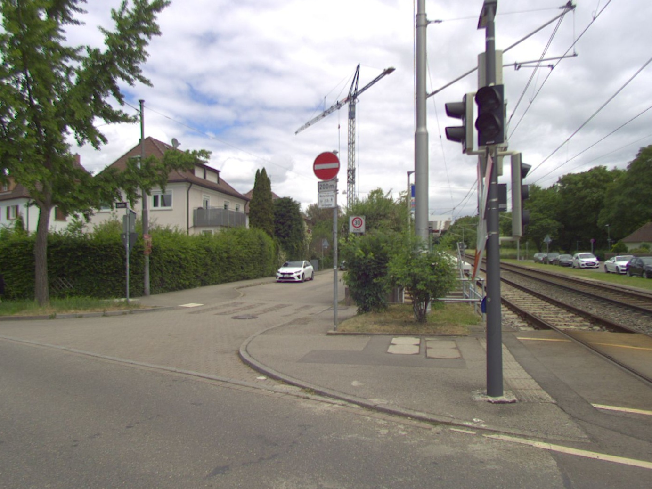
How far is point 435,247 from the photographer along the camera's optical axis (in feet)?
33.0

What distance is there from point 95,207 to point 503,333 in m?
14.1

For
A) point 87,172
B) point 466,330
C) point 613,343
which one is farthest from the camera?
point 87,172

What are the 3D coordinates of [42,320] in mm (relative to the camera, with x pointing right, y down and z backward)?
(-8364, 2174, -13375)

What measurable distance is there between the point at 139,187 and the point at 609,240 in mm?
70756

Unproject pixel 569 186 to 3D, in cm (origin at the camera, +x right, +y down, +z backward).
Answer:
(4001, -921, -8014)

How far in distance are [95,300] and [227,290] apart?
6.52 meters

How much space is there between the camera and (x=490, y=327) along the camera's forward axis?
376 inches

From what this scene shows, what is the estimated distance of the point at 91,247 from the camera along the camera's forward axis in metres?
17.9

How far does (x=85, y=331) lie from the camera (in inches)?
429

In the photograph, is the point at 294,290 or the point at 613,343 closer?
the point at 613,343

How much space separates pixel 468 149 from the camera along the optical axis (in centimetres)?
522

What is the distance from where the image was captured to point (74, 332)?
10.5 metres

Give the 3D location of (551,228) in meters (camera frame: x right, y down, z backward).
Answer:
(37.55, -2.64, -81.17)

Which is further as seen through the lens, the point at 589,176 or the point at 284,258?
the point at 589,176

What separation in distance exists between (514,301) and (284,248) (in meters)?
26.2

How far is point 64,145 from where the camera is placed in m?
13.9

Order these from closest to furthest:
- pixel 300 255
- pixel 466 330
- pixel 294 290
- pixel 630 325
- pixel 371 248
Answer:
pixel 466 330, pixel 630 325, pixel 371 248, pixel 294 290, pixel 300 255

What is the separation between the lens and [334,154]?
380 inches

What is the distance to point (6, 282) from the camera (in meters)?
17.8

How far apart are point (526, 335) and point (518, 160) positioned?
4707 mm

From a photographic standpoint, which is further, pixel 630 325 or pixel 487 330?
pixel 630 325

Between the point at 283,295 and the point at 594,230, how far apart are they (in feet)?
249
